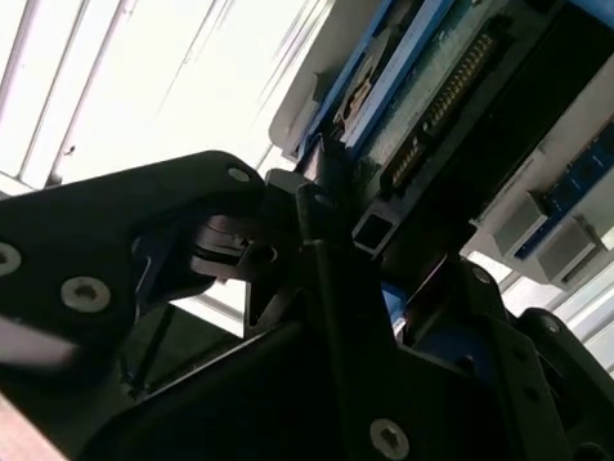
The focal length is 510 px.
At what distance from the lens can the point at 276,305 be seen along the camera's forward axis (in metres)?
0.100

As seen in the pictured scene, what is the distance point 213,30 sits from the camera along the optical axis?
26.5 centimetres

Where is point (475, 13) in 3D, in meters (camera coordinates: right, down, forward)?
(0.037, -0.047, 0.108)

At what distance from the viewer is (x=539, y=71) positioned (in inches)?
3.77

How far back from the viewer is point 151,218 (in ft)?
0.290

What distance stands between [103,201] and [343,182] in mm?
68

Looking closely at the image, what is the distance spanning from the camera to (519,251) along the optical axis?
0.289m

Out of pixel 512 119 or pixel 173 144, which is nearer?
pixel 512 119

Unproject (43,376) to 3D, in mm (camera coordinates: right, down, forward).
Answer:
(-33, 18, 66)

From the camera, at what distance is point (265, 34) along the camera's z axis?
10.38 inches

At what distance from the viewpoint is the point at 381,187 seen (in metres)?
0.117

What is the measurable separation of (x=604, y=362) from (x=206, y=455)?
392mm

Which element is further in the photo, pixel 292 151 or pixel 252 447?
pixel 292 151

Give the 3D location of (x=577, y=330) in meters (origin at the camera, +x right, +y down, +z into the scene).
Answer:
(0.192, 0.071, 0.352)

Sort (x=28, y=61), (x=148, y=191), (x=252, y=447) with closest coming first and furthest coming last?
(x=252, y=447), (x=148, y=191), (x=28, y=61)

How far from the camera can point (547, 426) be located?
0.255 feet

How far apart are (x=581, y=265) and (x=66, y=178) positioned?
316 mm

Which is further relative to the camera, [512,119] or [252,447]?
[512,119]

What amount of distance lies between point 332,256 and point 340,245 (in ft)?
0.041

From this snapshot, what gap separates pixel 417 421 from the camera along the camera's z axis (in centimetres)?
6.9

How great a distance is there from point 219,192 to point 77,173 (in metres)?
0.252

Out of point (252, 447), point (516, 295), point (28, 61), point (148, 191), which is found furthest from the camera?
point (516, 295)

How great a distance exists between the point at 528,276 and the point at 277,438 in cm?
28.8
